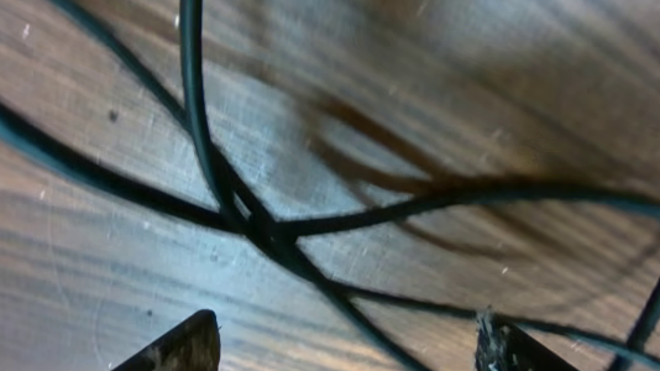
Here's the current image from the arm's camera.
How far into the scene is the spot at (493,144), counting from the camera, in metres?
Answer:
Approx. 0.099 metres
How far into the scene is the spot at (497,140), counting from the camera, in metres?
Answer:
Approx. 0.099 metres
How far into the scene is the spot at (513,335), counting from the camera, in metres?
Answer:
Approx. 0.076 metres
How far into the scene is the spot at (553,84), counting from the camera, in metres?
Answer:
Approx. 0.090 metres
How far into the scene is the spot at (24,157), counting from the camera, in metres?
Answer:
Approx. 0.122 metres
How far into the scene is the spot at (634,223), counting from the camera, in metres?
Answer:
Approx. 0.105 metres
